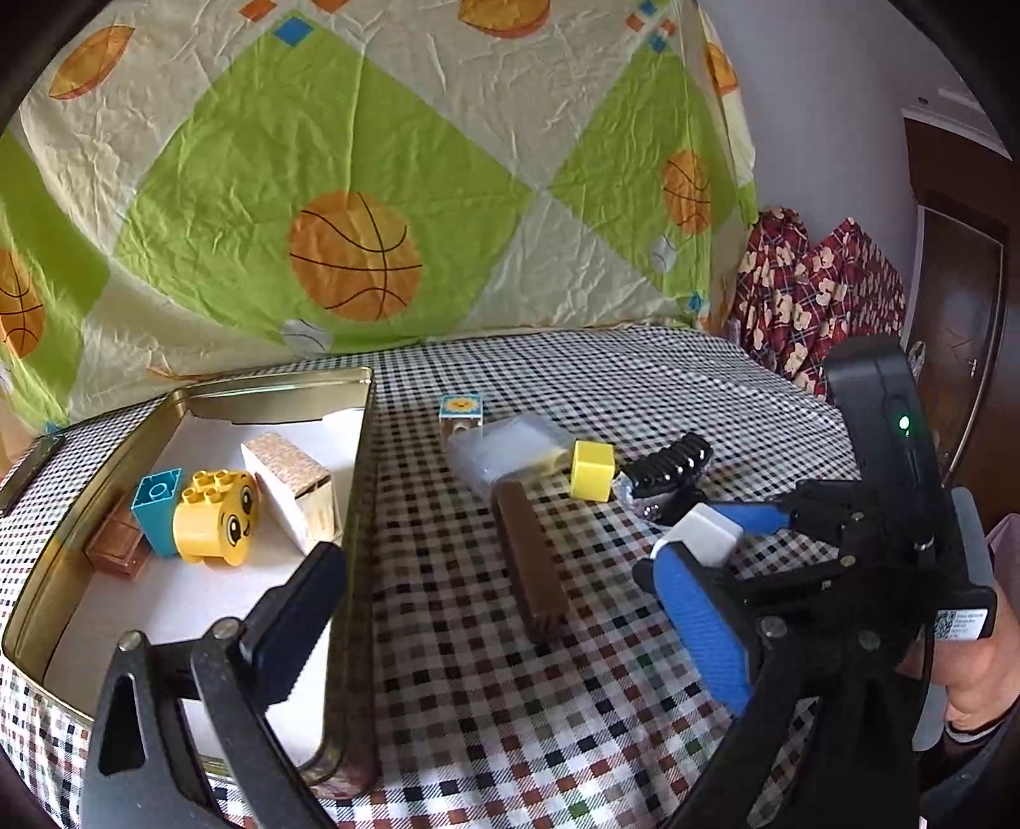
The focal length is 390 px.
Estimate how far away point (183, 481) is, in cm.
17.0
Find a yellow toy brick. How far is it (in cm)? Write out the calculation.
Pixel: (593, 467)
Endpoints: (589, 500), (596, 443)
Apparent size = √((596 - 589)² + (500 - 443)²) = 57 px
Physical size ≈ 3.7 cm
Depth = focal length · physical size / apparent size = 390 · 3.7 / 57 = 25.3 cm
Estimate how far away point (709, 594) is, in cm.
8.0
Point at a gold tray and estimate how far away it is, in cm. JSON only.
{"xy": [295, 401], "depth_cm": 29.9}
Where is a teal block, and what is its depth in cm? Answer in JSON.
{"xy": [164, 496], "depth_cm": 15.6}
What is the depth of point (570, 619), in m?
0.168
